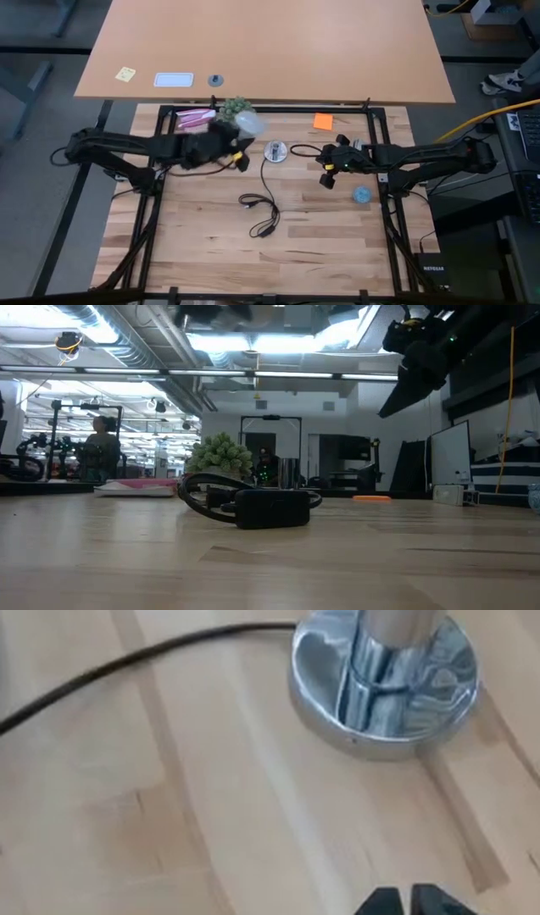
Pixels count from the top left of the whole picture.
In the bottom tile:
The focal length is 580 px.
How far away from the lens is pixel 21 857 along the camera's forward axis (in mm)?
260

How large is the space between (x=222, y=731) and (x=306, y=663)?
5.3cm

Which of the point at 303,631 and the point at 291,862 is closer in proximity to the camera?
the point at 291,862

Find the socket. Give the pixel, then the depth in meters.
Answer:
[387,655], 0.266 meters

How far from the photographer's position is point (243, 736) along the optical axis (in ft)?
0.959

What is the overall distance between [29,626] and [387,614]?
185 mm

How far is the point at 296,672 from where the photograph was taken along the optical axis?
0.293 meters

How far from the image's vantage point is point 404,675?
275 mm

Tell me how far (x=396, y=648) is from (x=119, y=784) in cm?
13.9

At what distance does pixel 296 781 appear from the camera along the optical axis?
281mm

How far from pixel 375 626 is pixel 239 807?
0.101 meters

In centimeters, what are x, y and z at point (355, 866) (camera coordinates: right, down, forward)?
(3.9, 4.7, 25.9)

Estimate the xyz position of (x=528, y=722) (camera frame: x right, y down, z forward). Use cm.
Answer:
(13.9, -2.2, 30.1)

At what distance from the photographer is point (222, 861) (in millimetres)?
259

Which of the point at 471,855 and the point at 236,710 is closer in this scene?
the point at 471,855

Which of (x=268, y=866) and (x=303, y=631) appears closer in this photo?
(x=268, y=866)

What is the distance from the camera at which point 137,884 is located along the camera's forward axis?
9.99 inches

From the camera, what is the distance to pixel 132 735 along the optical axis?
292 mm
